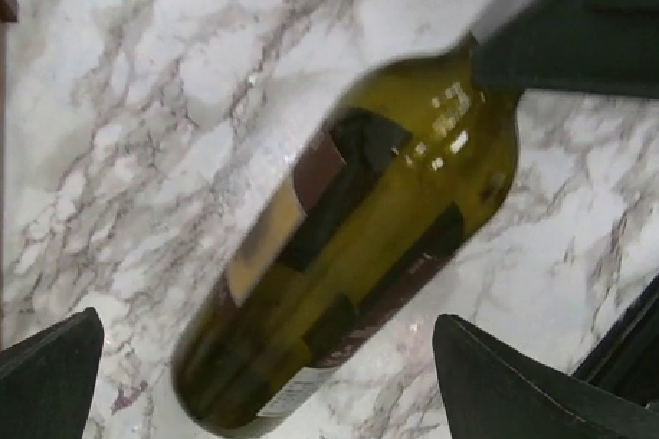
How far in front of the end effector tip, along its axis, is the olive-green wine bottle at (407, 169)?
Answer: 6.2 cm.
How far should you strafe to line up with the olive-green wine bottle?
Answer: Right 4.5 cm.
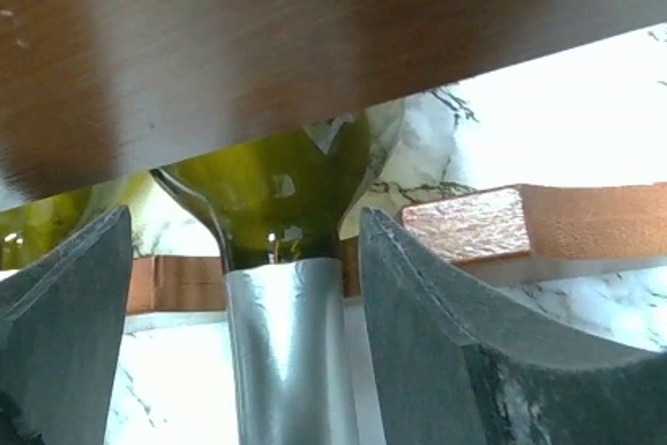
How far should you strafe to line up with the bottle at (271, 197)?
Answer: Right 0.7 cm.
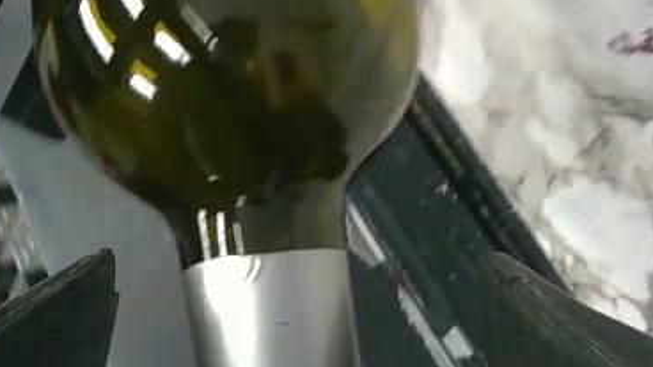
How far should you strafe to line up with the wine bottle?
Answer: Left 0.9 cm.
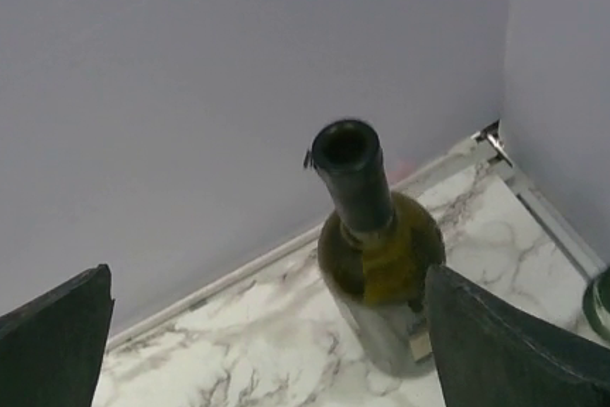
How far should you strafe to line up with the wine bottle?
Answer: Right 5.4 cm.
